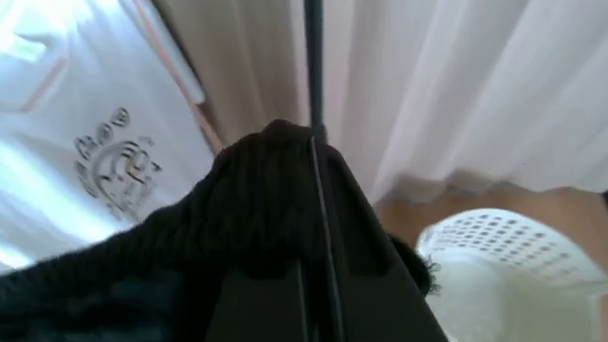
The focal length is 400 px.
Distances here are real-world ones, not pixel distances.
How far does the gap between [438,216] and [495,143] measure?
0.37 meters

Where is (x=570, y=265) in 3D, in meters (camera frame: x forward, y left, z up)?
(1.035, -0.658, -0.234)

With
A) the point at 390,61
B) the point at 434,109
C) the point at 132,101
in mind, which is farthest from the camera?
the point at 434,109

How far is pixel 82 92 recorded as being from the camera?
53.9 cm

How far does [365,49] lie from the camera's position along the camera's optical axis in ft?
2.58

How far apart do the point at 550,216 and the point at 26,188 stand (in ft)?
4.91

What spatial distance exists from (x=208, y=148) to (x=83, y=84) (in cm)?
42.1

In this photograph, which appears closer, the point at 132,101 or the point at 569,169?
the point at 132,101

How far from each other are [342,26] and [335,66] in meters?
0.11

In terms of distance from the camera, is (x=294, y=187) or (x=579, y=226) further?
(x=579, y=226)

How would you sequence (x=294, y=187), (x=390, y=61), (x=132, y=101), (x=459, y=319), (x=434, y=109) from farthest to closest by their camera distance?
(x=459, y=319) → (x=434, y=109) → (x=390, y=61) → (x=132, y=101) → (x=294, y=187)

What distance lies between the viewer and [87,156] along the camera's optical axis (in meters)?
0.59

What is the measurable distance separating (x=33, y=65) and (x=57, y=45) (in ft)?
0.14

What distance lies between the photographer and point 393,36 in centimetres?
72.1

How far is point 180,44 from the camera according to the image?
27.06 inches

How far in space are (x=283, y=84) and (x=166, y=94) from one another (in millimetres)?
237

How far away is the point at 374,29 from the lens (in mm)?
732

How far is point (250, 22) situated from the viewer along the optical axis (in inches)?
28.10

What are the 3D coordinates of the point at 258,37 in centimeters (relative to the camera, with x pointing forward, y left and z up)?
(73.6, 8.4, 24.8)

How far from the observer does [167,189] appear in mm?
859

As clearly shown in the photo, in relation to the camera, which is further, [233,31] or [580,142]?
[580,142]

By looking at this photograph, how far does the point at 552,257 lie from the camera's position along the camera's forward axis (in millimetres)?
1078

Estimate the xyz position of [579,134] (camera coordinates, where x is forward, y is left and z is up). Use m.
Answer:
(1.092, -0.715, 0.094)
